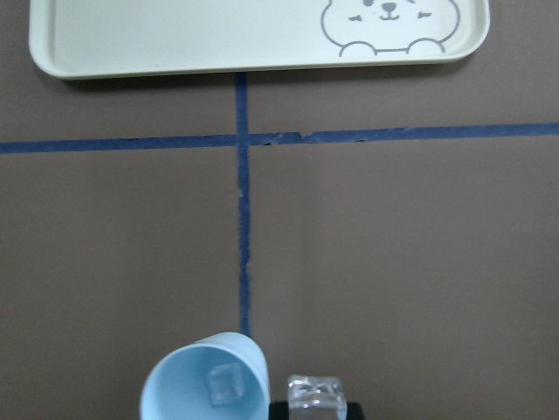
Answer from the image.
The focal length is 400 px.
[INFO] the point at (100, 26) z-depth: 34.9 cm
[INFO] the point at (380, 245) depth from viewpoint: 32.1 cm
[INFO] depth at the point at (301, 124): 33.3 cm
[INFO] the point at (25, 330) camera distance: 33.2 cm
[INFO] the point at (514, 156) depth estimate: 32.0 cm
[INFO] the point at (128, 374) range from camera: 32.4 cm
